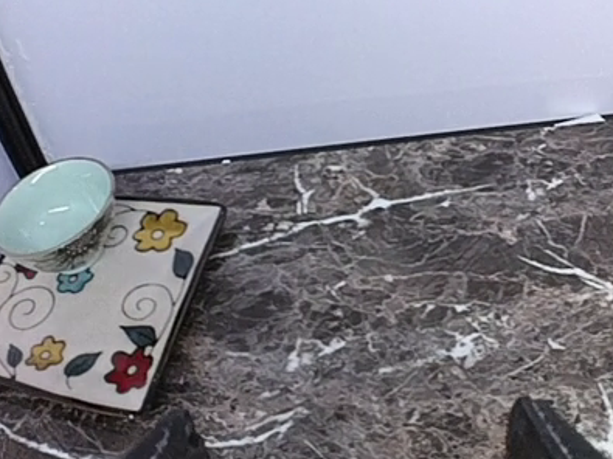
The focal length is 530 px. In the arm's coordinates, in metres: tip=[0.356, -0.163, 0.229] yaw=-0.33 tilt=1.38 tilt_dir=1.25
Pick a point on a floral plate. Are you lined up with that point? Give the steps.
Floral plate: at (96, 320)
Spot straight below the gripper: below the image
Error right in the image ≈ -0.216 m
Error up in the image ≈ 0.183 m
Image right, in the arm's axes = (cos(yaw), sin(yaw)) = (cos(-0.33), sin(-0.33)) = (0.946, -0.324)
Image up, in the arm's axes = (-sin(yaw), cos(yaw)) = (0.324, 0.946)
Move = error right * image right + error up * image up = -0.216 * (0.946, -0.324) + 0.183 * (0.324, 0.946) = (-0.145, 0.243) m
New position = tip + move = (0.356, -0.163) + (-0.145, 0.243) = (0.211, 0.080) m
Length of the move = sqrt((-0.145)^2 + 0.243^2) = 0.283 m
Lined up (within 0.02 m)? 0.283 >= 0.02, so no
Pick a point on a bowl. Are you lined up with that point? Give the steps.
Bowl: at (53, 210)
Spot straight below the gripper: below the image
Error right in the image ≈ -0.271 m
Error up in the image ≈ 0.262 m
Image right, in the arm's axes = (cos(yaw), sin(yaw)) = (cos(-0.33), sin(-0.33)) = (0.946, -0.324)
Image up, in the arm's axes = (-sin(yaw), cos(yaw)) = (0.324, 0.946)
Move = error right * image right + error up * image up = -0.271 * (0.946, -0.324) + 0.262 * (0.324, 0.946) = (-0.171, 0.336) m
New position = tip + move = (0.356, -0.163) + (-0.171, 0.336) = (0.185, 0.173) m
Length of the move = sqrt((-0.171)^2 + 0.336^2) = 0.377 m
Lined up (within 0.02 m)? 0.377 >= 0.02, so no
